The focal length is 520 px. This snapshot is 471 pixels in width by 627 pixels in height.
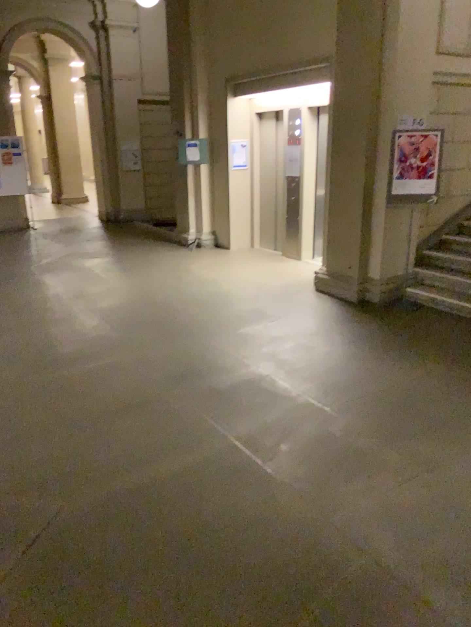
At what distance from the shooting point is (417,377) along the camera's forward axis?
3.99 metres

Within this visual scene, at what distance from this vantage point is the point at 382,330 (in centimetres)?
497

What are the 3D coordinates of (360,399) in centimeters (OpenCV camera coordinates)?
(88, 65, 364)

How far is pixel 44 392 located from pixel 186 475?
5.06 feet

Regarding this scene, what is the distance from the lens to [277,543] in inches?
91.4

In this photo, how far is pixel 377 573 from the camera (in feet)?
7.10

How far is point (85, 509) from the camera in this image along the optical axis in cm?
257

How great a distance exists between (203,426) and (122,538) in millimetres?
1046

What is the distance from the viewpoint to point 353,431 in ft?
10.6

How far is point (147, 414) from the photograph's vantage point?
137 inches

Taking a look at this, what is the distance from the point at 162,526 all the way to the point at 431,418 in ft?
6.24

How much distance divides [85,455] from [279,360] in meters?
1.84

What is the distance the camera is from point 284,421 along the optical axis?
337 centimetres

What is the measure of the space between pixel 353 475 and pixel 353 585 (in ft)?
2.48

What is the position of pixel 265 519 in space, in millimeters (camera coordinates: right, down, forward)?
(145, 1015, 2477)

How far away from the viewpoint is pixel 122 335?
4910mm

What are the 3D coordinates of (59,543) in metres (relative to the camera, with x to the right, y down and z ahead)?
(-0.79, 1.07, 2.35)

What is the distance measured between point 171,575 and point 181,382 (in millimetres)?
1875

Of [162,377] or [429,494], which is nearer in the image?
[429,494]
